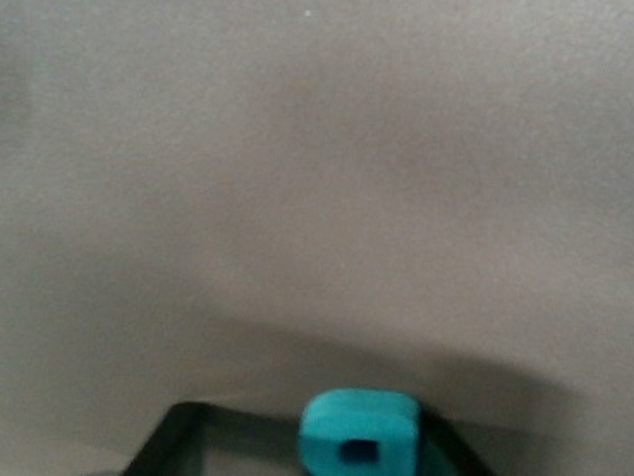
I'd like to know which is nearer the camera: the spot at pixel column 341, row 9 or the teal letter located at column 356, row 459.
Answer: The spot at pixel column 341, row 9.
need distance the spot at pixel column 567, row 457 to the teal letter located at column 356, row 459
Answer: 46 mm.
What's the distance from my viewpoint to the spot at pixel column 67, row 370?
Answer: 155 mm.
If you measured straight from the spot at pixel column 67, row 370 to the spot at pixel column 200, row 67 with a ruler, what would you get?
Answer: 78 mm.
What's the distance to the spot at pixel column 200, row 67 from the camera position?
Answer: 121 mm.
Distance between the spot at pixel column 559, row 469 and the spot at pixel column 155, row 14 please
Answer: 125 mm.
